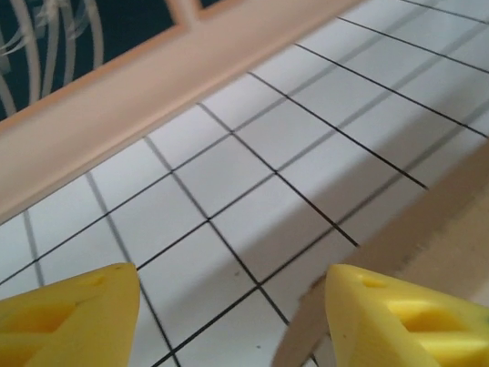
Q: Determine how far the end effector tips are from the cardboard at x=453, y=239. [millimetres]
A: about 126 millimetres
